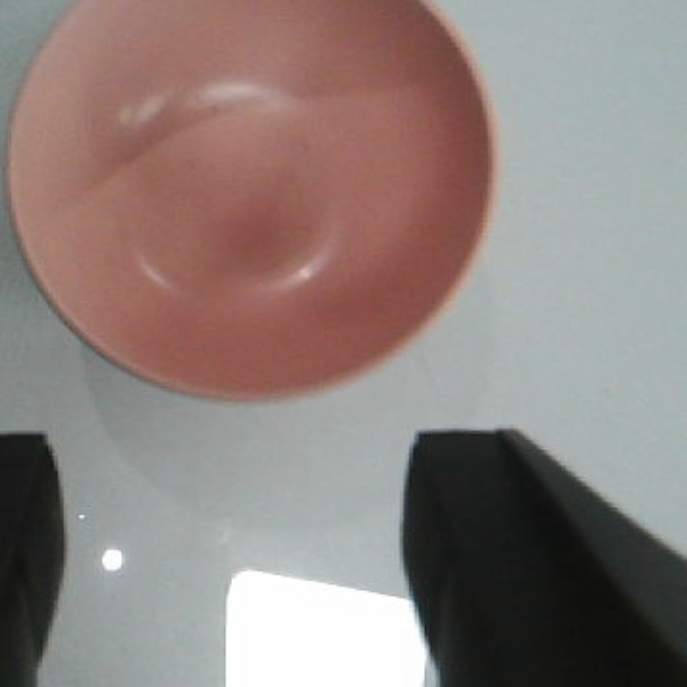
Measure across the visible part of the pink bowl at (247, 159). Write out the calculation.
Real size ≈ 13.4 cm
Edges: (8, 164), (491, 164)
Apparent size = 491 - 8 = 483 px
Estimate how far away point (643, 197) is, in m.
0.328
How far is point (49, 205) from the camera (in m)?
0.284
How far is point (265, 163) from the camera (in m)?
0.305
